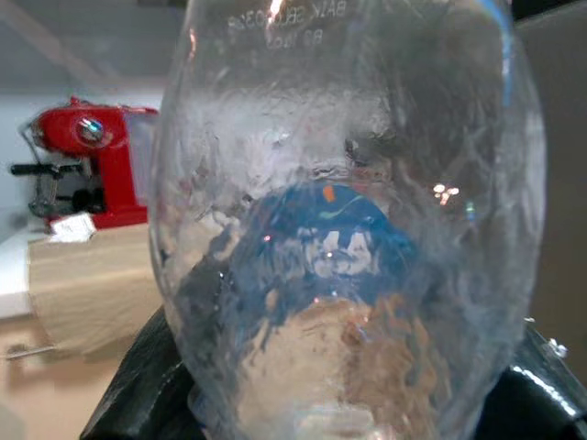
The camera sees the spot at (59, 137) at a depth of 30.4 in.
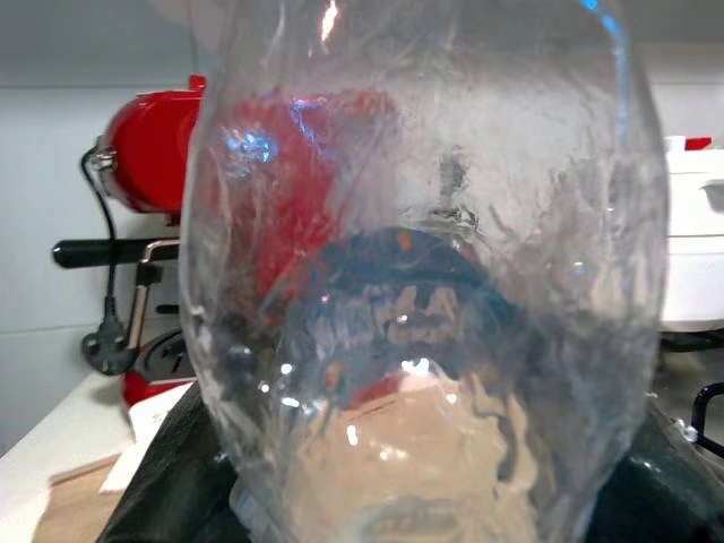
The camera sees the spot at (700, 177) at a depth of 16.8 in.
